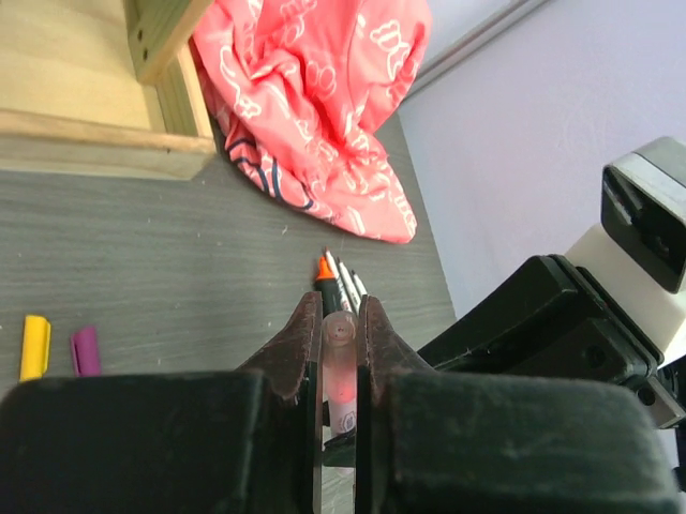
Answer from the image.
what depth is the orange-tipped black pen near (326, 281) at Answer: around 18.4 in
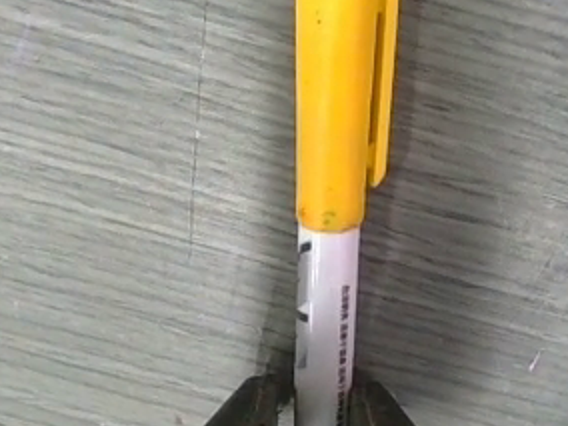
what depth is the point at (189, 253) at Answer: around 5.6 in
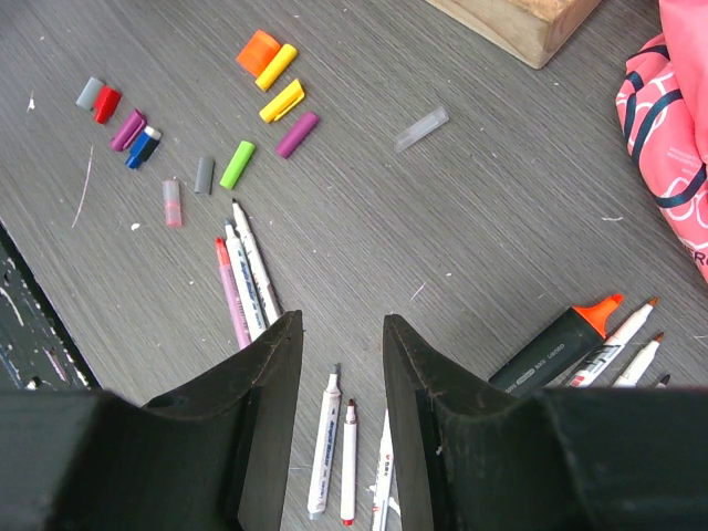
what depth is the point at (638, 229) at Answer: around 11.0 in
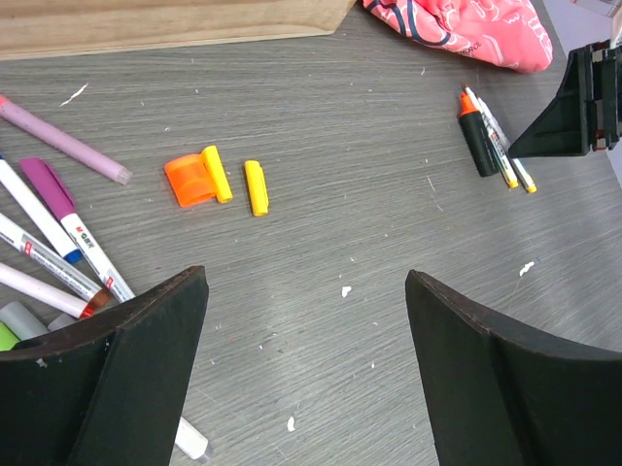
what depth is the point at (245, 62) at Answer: around 12.7 in
